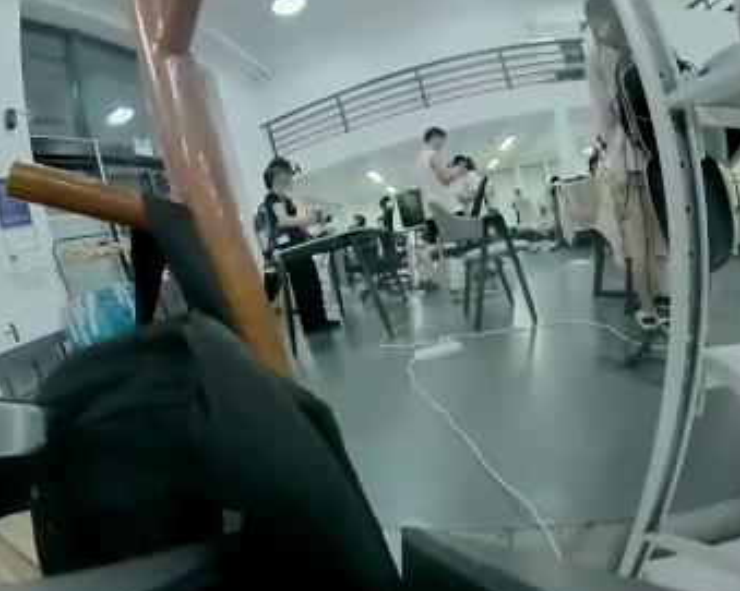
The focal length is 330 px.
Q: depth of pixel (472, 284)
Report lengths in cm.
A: 258.3 centimeters.
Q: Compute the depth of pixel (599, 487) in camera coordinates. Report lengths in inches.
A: 22.9 inches.
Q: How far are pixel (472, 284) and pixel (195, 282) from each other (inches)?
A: 102.5 inches.
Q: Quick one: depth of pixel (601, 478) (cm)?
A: 60.4 centimeters.
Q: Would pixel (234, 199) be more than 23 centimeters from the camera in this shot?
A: No.
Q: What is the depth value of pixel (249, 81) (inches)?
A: 215.0 inches.
